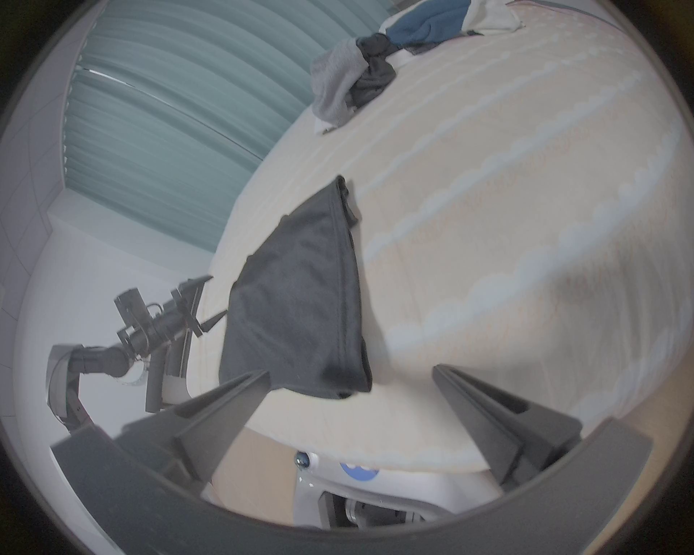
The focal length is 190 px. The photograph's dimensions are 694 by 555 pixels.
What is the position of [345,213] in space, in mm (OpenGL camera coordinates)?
(-1, 64, -179)

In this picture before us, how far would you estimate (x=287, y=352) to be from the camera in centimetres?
16.1

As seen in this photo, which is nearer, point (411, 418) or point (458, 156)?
point (411, 418)

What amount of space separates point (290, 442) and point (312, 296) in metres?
0.150

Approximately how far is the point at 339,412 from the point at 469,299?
11.7cm

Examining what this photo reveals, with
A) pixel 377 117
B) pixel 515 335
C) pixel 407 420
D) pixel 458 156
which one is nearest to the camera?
pixel 515 335

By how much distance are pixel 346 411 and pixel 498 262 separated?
0.447 feet

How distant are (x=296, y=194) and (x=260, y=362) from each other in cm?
28.1

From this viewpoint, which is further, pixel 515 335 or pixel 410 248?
pixel 410 248

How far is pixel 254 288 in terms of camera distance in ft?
0.836

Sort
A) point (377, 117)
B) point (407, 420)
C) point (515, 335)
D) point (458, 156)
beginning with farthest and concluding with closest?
1. point (377, 117)
2. point (458, 156)
3. point (407, 420)
4. point (515, 335)

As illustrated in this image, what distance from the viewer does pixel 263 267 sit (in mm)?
258

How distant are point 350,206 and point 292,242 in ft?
0.277

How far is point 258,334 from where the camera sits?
0.674 ft

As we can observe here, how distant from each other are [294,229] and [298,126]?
822mm

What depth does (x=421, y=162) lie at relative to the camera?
0.472 ft

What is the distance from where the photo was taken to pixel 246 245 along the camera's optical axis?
0.461m

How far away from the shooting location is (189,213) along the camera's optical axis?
1680 mm

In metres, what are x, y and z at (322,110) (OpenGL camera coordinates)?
(-0.045, 0.313, -0.276)

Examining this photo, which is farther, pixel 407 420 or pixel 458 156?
pixel 458 156

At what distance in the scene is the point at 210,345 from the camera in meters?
0.454

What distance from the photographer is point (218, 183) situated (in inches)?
58.12

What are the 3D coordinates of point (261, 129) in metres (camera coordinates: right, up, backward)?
(-0.672, 1.176, -1.159)
